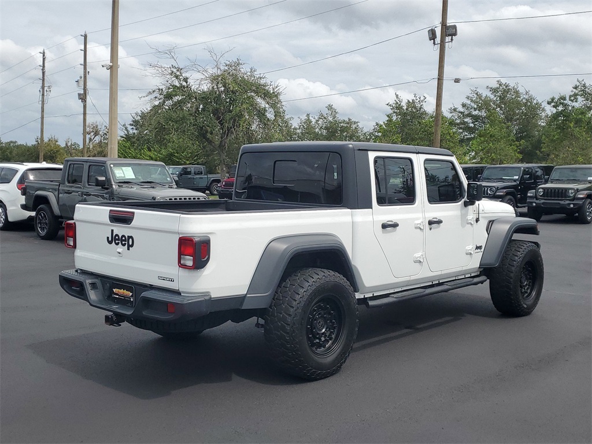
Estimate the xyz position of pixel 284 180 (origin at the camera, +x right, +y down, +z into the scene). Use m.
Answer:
(-0.11, -0.42, 6.13)

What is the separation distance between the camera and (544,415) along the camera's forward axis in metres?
4.36

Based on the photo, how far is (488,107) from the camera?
60.6 m

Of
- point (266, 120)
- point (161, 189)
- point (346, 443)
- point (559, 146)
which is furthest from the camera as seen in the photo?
point (559, 146)

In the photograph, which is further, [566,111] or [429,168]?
[566,111]

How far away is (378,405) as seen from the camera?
450cm

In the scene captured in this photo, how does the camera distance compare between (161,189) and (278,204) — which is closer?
(278,204)

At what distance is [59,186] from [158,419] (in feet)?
34.4

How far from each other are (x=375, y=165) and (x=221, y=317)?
2.06m

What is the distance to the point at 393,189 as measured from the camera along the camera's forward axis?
588 cm

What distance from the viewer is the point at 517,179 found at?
71.2ft

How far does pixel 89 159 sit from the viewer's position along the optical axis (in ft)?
42.8

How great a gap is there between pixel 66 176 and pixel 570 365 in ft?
37.1

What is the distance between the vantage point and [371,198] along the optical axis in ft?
18.3

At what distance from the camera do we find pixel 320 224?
511 cm

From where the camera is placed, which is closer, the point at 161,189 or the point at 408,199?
the point at 408,199

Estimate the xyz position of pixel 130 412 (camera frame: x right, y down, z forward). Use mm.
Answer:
(-1175, 1356, 4340)

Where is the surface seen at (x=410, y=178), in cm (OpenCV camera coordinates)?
(114, -43, 607)

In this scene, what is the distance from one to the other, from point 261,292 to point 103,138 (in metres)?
59.4

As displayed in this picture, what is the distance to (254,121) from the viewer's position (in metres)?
29.2

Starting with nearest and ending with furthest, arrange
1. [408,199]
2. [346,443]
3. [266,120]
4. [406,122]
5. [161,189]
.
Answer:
[346,443]
[408,199]
[161,189]
[266,120]
[406,122]

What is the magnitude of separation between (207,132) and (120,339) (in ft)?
77.4

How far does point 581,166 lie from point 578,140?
2115 cm
